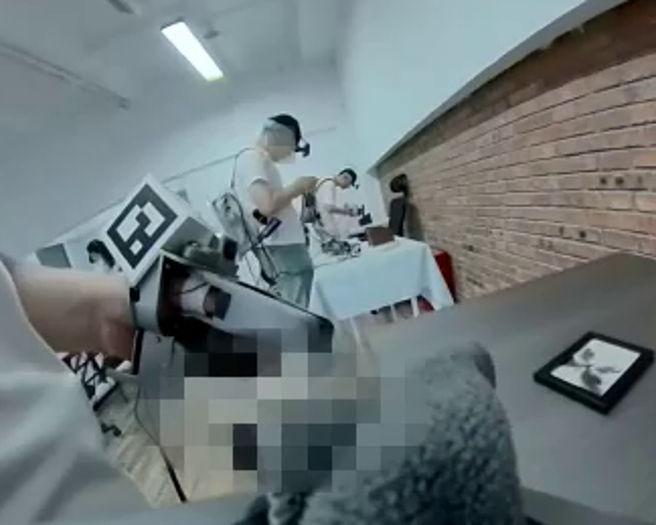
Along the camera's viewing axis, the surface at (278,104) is 3.99 metres out.
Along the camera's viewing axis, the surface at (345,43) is 3.20 metres out.
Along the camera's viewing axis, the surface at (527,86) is 0.96 metres out.
